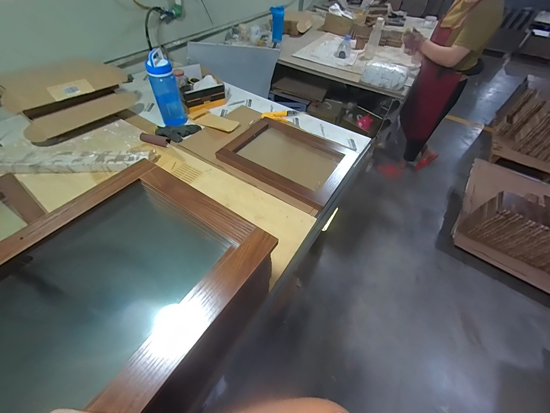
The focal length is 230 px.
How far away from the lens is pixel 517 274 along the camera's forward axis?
1.703 metres

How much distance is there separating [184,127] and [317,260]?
1.149 m

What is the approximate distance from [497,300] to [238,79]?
2.434 m

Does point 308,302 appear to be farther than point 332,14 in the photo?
No

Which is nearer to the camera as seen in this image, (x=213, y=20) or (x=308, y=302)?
(x=308, y=302)

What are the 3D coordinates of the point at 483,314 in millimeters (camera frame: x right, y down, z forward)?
(1416, 732, 1589)

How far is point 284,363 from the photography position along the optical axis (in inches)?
50.64

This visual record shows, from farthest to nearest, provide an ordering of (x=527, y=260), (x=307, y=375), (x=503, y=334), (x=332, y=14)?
(x=332, y=14) → (x=527, y=260) → (x=503, y=334) → (x=307, y=375)

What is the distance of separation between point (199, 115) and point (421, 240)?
6.043ft

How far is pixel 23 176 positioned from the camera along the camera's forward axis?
33.02 inches

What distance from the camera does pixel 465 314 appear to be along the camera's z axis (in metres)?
1.510

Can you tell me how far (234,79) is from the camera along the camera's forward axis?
1.726m

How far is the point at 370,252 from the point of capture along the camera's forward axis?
5.728 feet

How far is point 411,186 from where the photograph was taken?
230.6 cm

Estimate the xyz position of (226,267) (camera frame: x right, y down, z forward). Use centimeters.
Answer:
(-7.3, 9.1, 35.3)

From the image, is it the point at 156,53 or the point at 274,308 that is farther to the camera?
the point at 274,308

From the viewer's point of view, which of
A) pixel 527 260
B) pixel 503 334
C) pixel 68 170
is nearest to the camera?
pixel 68 170

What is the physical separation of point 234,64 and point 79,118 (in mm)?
1063

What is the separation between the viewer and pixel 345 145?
108.3 centimetres

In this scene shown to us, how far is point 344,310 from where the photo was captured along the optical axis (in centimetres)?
150.2

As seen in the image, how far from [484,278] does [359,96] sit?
169.2 cm

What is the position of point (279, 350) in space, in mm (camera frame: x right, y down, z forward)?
(25, 802, 1300)

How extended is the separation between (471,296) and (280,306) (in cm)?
138.5
